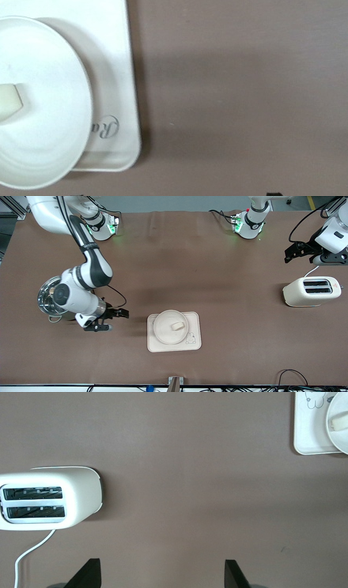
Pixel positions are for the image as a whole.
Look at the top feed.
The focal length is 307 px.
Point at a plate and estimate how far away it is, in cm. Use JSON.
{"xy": [44, 135], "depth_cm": 37.5}
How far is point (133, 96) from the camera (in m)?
0.34
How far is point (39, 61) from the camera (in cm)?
36.4
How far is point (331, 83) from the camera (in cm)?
29.1
